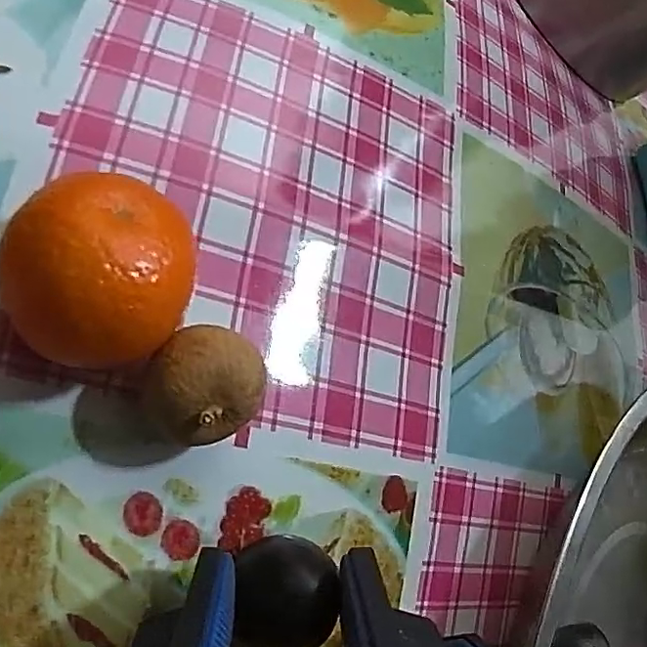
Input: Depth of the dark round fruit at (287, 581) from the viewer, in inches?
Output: ~4.7 in.
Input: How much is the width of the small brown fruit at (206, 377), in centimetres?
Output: ~2.4 cm.
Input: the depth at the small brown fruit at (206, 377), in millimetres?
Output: ~114 mm.
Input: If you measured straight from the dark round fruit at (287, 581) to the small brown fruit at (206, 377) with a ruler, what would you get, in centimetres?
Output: ~4.4 cm.
